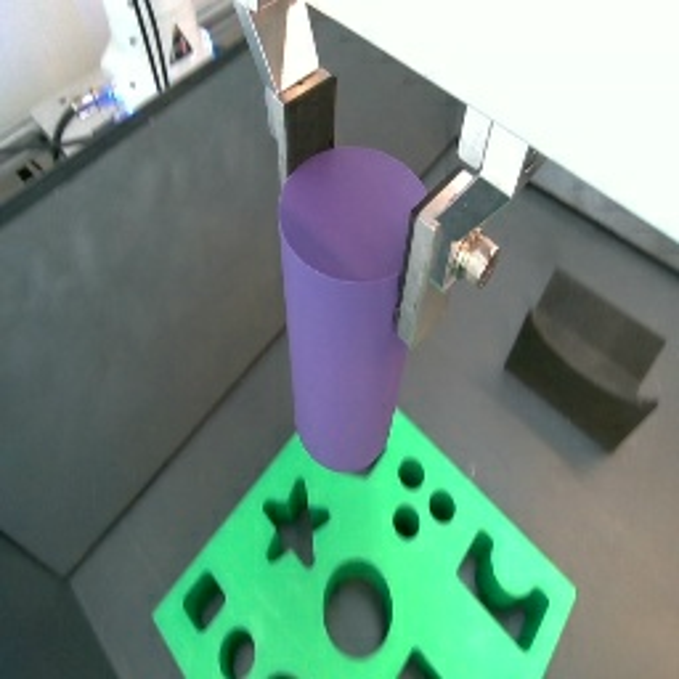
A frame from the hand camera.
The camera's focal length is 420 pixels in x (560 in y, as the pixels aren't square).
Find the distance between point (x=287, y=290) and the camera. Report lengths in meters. 0.150
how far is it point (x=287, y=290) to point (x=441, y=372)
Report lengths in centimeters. 33.8
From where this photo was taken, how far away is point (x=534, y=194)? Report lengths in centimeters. 57.7
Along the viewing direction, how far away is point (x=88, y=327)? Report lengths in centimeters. 37.3
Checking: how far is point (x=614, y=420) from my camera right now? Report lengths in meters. 0.388
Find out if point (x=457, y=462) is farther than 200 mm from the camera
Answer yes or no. Yes.
